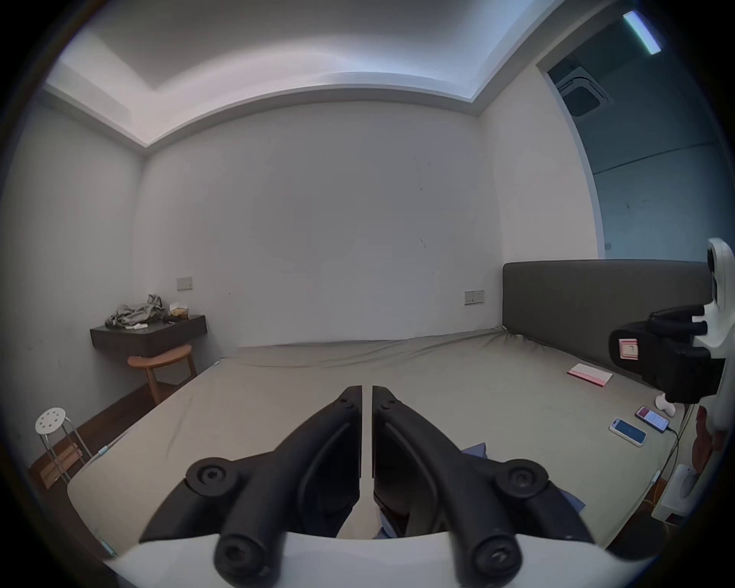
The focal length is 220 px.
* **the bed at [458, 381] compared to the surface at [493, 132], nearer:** bed at [458, 381]
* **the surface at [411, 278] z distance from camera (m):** 1.44
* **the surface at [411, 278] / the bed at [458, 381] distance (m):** 0.78
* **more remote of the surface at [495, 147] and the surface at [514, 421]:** surface at [495, 147]
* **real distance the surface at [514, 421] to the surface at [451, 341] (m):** 0.84
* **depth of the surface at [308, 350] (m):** 1.31
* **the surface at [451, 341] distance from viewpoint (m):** 1.33
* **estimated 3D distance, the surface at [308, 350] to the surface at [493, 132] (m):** 2.19
